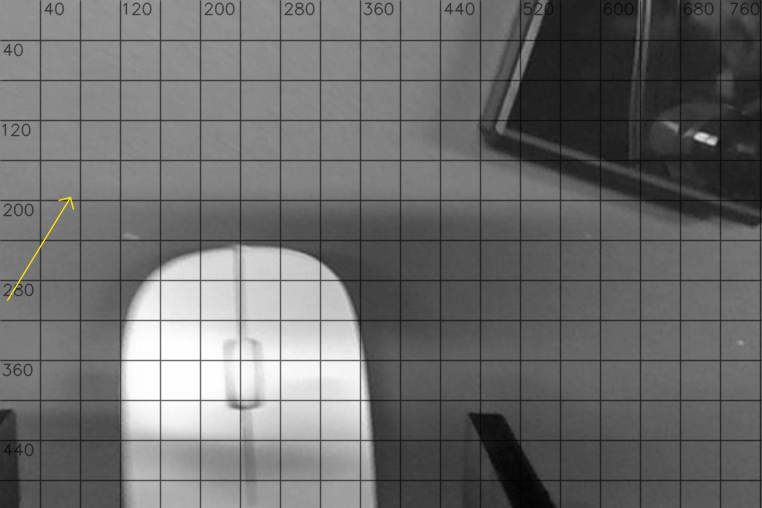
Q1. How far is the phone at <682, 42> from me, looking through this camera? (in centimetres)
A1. 17.0

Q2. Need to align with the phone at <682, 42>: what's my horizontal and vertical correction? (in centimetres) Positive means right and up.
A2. 9.9, 8.4

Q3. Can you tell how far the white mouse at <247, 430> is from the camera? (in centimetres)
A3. 16.2

